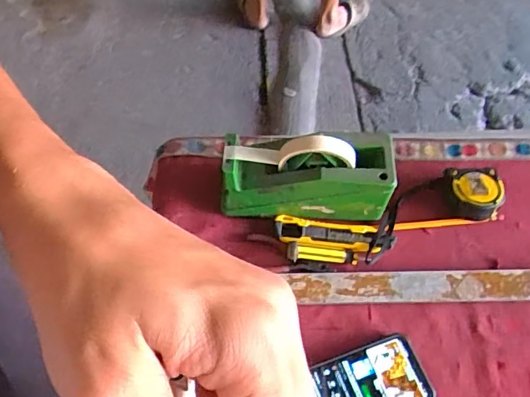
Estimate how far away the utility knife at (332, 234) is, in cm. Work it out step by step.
Opposite edges: (275, 227), (372, 238)
Physical span parallel to the image plane ~ 12.2 cm
Span in the image = sqrt((372 - 275)**2 + (238 - 227)**2) = 98 px
Focal length ~ 500 px
Depth = focal length * physical span / span in the image = 500 * 12.2 / 98 = 62.2 cm
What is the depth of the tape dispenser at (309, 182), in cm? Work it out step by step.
Opposite edges: (221, 171), (397, 178)
Physical span parallel to the image plane ~ 21.2 cm
Span in the image = sqrt((397 - 221)**2 + (178 - 171)**2) = 176 px
Depth = focal length * physical span / span in the image = 500 * 21.2 / 176 = 60.2 cm
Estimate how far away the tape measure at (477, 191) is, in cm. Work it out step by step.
Opposite edges: (442, 189), (505, 189)
Physical span parallel to the image plane ~ 8.0 cm
Span in the image = 505 - 442 = 63 px
Depth = focal length * physical span / span in the image = 500 * 8.0 / 63 = 63.5 cm
